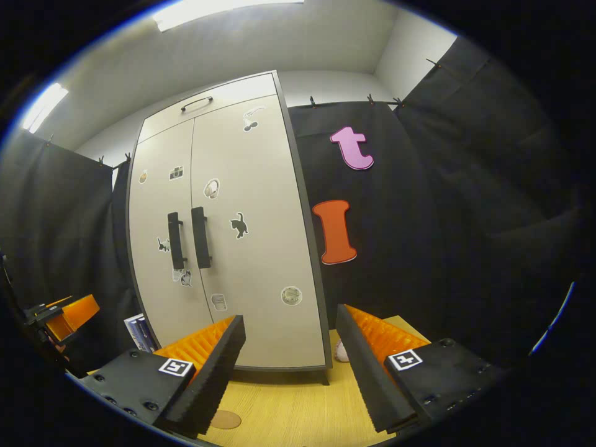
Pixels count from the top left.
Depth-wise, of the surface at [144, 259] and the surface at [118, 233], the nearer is the surface at [144, 259].
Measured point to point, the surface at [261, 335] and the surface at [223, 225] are 11.7 inches apart.
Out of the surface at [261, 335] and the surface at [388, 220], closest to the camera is the surface at [261, 335].
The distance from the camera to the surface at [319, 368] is 14.8 inches.
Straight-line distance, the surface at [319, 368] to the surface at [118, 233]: 55.7 inches.
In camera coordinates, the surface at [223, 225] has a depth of 15.9 inches.
